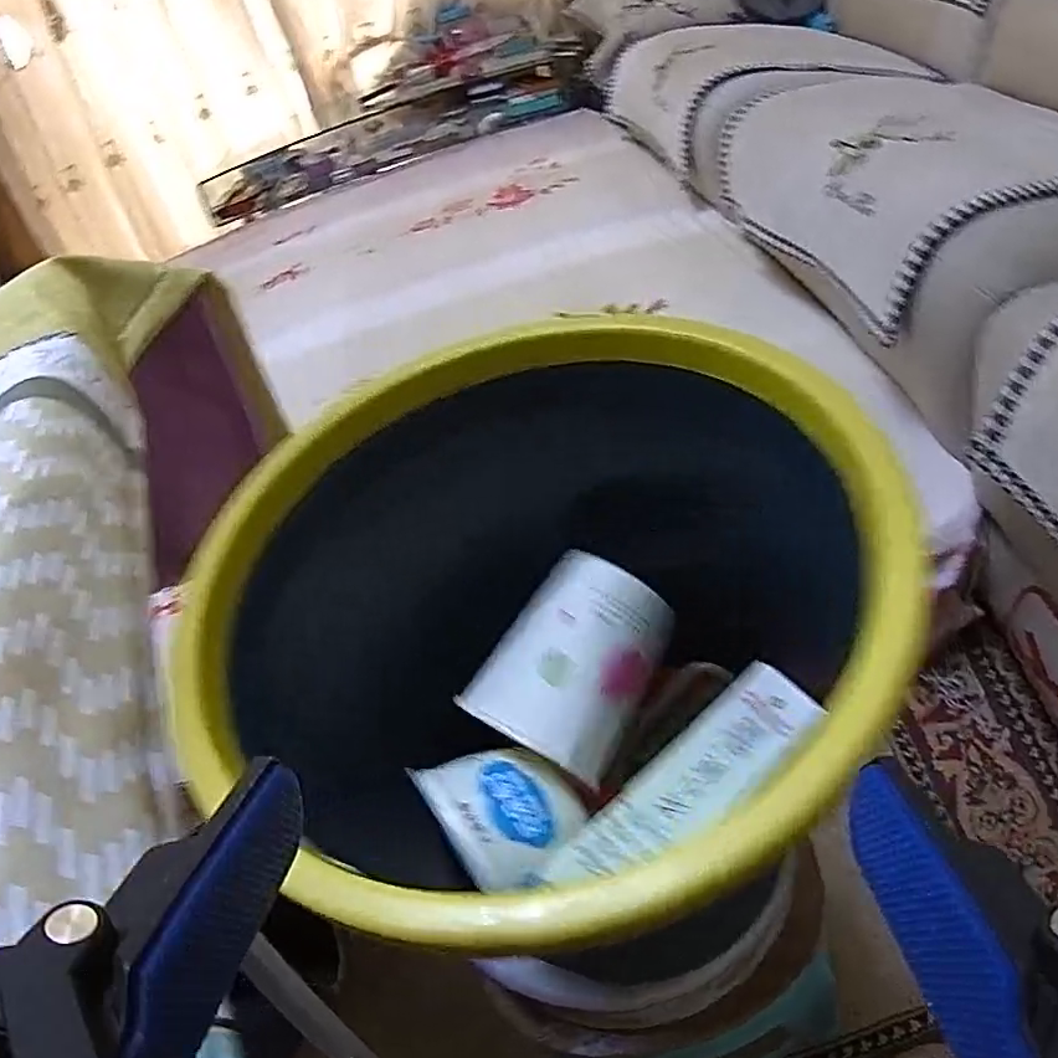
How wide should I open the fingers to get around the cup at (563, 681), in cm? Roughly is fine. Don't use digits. six centimetres
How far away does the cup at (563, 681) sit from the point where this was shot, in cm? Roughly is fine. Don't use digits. thirty-one centimetres
